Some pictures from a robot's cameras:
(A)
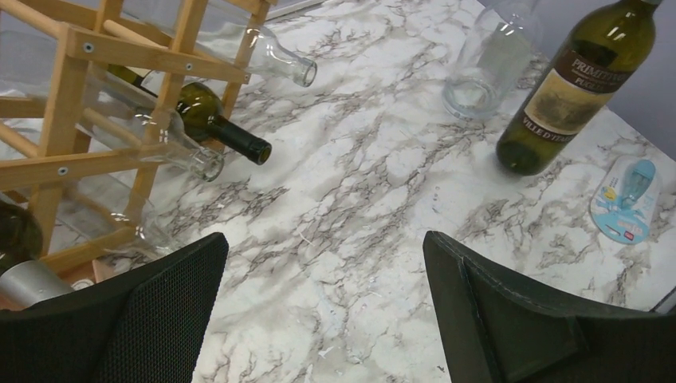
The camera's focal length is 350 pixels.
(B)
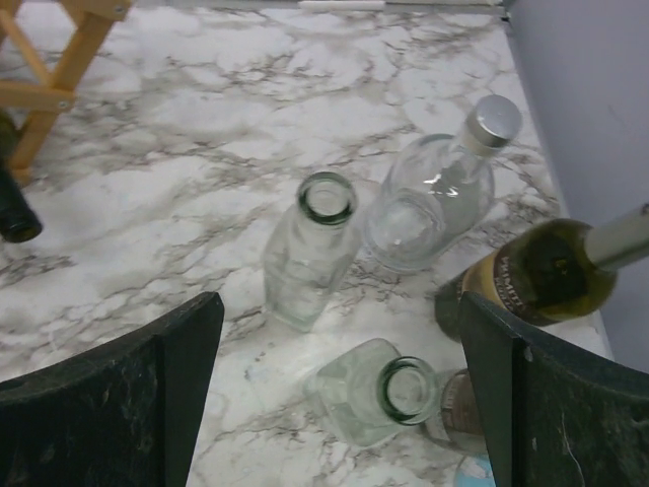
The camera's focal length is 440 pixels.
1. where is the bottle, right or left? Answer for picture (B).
right
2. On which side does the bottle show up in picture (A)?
right
